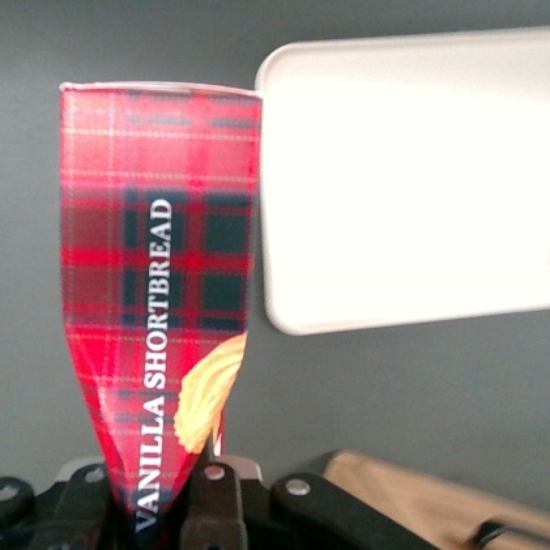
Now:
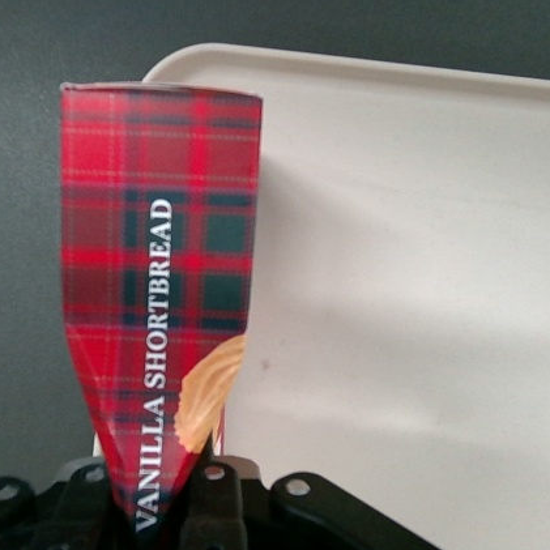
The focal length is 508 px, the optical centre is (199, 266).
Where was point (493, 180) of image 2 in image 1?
[416, 85]
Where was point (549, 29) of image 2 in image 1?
[431, 10]
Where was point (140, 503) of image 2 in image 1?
moved
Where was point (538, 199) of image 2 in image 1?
[437, 90]
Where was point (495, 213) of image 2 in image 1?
[420, 100]
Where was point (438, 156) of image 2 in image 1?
[391, 78]
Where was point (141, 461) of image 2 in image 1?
moved
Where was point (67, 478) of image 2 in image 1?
on the gripper
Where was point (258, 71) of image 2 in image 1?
[306, 52]
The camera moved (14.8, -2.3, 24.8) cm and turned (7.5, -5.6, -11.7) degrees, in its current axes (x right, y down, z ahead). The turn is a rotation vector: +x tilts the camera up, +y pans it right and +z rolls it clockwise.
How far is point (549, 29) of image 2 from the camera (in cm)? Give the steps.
Match in image 1: (431, 10)
Lens distortion: small
With the camera's turn undone = (431, 10) rotated by (-7.5, 5.6, 11.7) degrees = (522, 133)
Shift in y = 133 - 29 = 104 px
Pixels from centre = 133 - 266 = -133 px
Depth = (focal length · move down - pixels from centre · move ahead) / shift = (508 · (-2.3) - (-133) · 24.8) / 104 = (-1168.4 - (-3298.4)) / 104 = 2130 / 104 = 20.5 cm
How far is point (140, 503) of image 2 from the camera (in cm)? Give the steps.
Match in image 1: it moved, so can't triangulate
Depth by eye ≈ 10.3 cm
